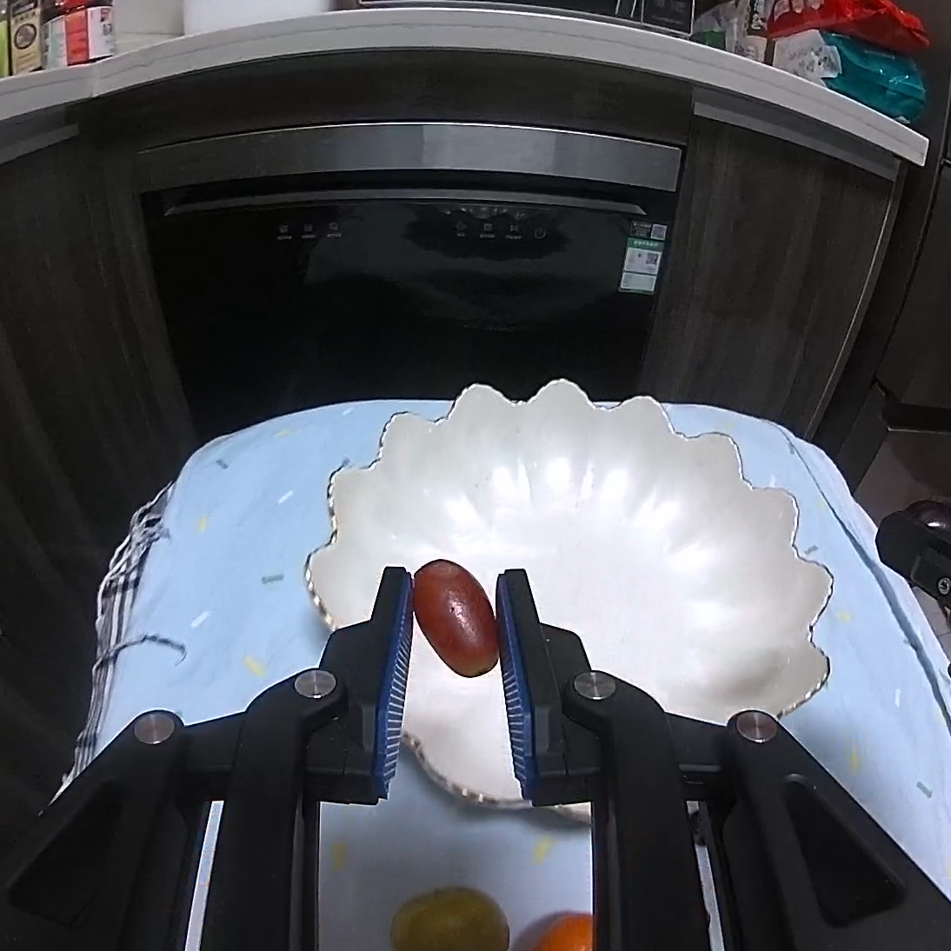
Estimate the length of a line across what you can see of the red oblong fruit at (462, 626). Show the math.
Real span ~ 2.8 cm
Edges: (426, 563), (488, 672)
Span in the image = sqrt((488 - 426)**2 + (672 - 563)**2) = 125 px
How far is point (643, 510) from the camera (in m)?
0.343
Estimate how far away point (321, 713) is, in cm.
6.8
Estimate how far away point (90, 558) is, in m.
0.477
